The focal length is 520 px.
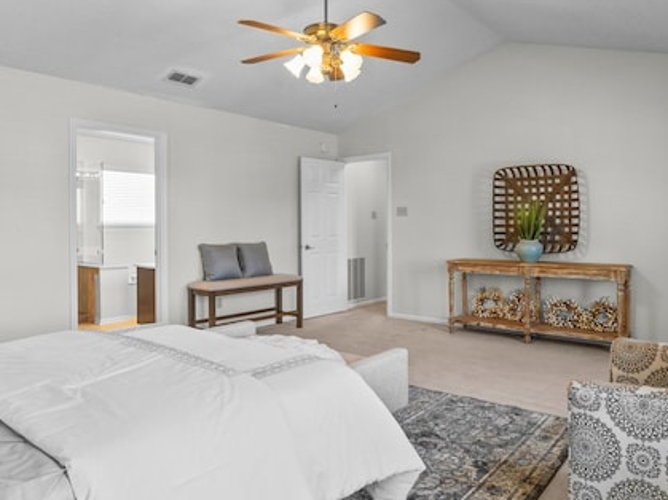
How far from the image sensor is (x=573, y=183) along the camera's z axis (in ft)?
15.9

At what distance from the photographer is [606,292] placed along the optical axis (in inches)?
185

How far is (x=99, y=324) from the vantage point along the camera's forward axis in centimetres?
633

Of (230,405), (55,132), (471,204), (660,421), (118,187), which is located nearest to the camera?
(660,421)

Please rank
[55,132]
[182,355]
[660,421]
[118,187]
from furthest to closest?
[118,187]
[55,132]
[182,355]
[660,421]

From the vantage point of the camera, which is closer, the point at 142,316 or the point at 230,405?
the point at 230,405

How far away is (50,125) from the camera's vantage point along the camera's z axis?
175 inches

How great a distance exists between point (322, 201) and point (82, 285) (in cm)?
299

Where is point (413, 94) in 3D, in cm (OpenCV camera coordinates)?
(96, -185, 598)

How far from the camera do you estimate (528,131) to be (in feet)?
16.9

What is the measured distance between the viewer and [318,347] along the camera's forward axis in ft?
8.76

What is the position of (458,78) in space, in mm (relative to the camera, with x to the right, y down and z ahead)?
(1407, -1931, 5615)

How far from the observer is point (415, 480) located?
206 cm

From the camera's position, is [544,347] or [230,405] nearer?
[230,405]

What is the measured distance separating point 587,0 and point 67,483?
3901 millimetres

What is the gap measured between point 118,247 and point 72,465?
576 cm

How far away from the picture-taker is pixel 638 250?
4.53m

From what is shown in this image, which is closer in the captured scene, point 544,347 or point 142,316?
point 544,347

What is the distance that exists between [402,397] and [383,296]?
5.00 m

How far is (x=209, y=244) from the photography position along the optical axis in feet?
18.3

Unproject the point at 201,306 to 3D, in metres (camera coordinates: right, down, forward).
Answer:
(-1.35, 0.58, 5.55)

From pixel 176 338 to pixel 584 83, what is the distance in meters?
4.34

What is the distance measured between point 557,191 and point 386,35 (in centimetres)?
225
